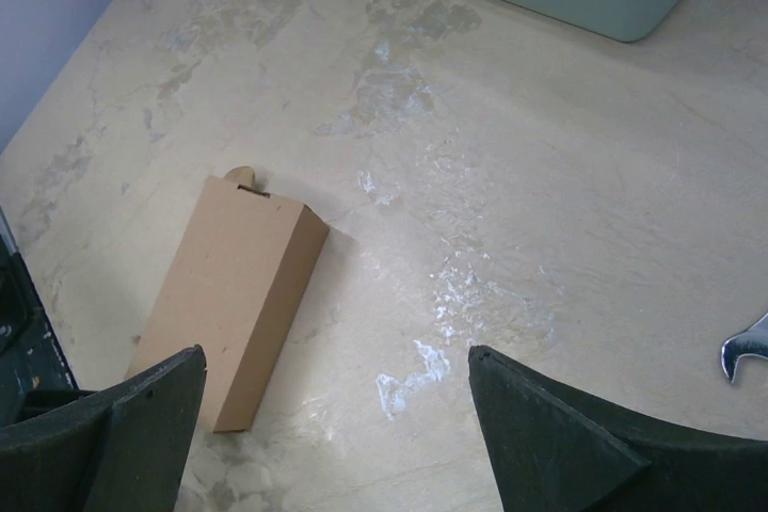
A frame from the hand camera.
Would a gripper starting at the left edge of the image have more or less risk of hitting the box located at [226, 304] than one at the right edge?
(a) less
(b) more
b
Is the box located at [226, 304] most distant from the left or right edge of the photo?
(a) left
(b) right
b
